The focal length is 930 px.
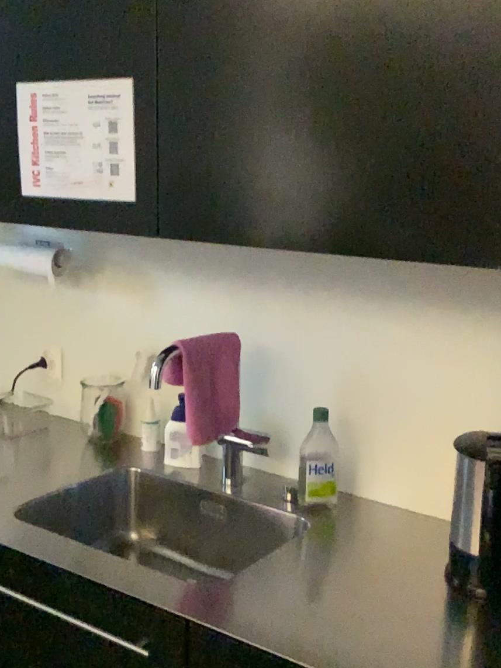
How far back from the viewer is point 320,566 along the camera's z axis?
1.65 m

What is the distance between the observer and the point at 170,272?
211 centimetres

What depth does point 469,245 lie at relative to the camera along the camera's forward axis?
4.38 ft

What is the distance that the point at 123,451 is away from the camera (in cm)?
217

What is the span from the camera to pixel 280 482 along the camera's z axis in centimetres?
198

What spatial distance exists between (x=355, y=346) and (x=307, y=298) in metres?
0.14

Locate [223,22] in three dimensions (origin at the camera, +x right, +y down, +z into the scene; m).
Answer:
(-0.04, -0.50, 1.51)

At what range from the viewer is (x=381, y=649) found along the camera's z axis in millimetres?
1334

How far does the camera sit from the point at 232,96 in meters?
1.52

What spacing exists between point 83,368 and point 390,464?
842 mm

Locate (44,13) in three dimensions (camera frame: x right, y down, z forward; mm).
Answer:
(-384, -597, 1727)

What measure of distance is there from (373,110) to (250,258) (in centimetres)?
64

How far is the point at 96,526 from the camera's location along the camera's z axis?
1993mm

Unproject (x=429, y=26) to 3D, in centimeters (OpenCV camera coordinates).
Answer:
(25, -43, 131)

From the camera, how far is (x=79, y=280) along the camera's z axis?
7.48 feet

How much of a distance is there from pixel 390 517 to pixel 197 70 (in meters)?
0.95
